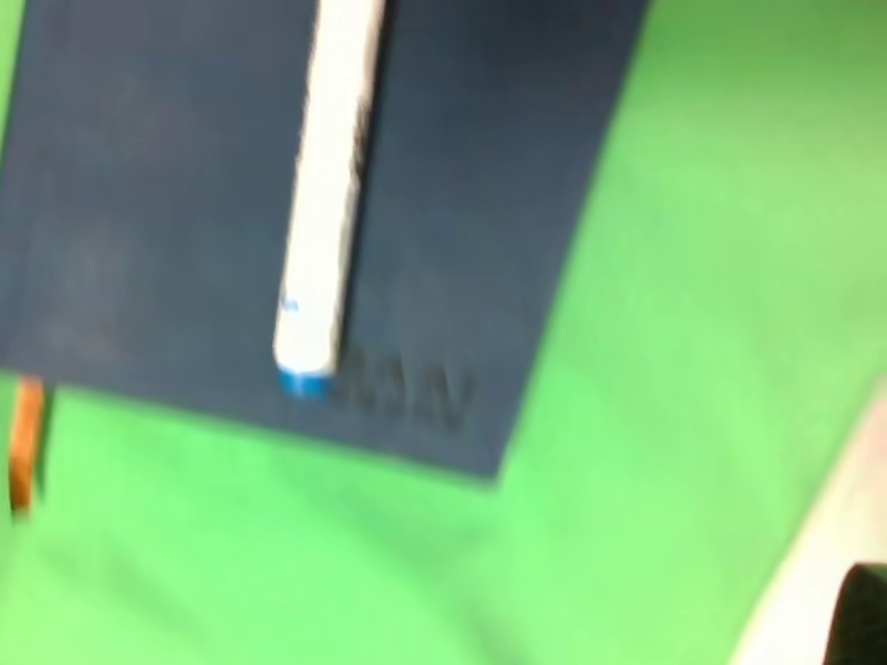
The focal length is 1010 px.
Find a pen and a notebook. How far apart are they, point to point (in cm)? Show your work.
Pen: at (328, 201), depth ≈ 26.4 cm
Notebook: at (152, 218), depth ≈ 28.0 cm
Offset in the image plane ≈ 4.9 cm
Depth offset = 28.0 - 26.4 = 1.6 cm
Distance = sqrt(offset in the image plane^2 + depth offset^2) = sqrt(4.9^2 + 1.6^2) = 5.2 cm
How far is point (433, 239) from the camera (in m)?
0.283
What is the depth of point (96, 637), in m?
0.330
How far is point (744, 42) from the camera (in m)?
0.281
